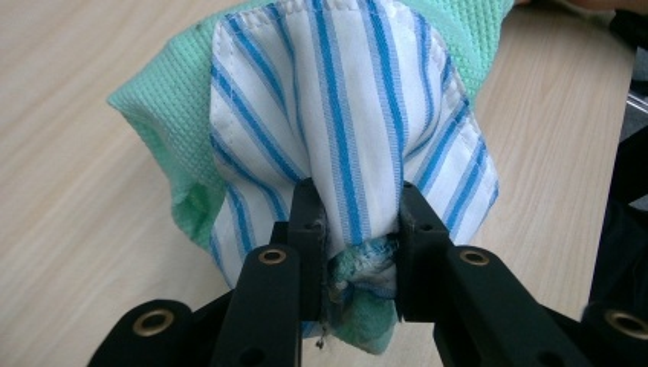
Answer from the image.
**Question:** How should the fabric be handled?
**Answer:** Keep a firm pinch on the gathered part and lift it slowly so it doesn't slip or snag.

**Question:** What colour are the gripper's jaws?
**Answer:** Black

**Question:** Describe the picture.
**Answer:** A black gripper pinches a bunched white cloth with blue stripes, joined to or lying with a textured mint-green cloth, above a pale wood-grain table.

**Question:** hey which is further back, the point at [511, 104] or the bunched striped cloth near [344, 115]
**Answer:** The point at [511, 104]

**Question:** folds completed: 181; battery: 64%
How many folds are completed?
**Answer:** 181 folds are completed.

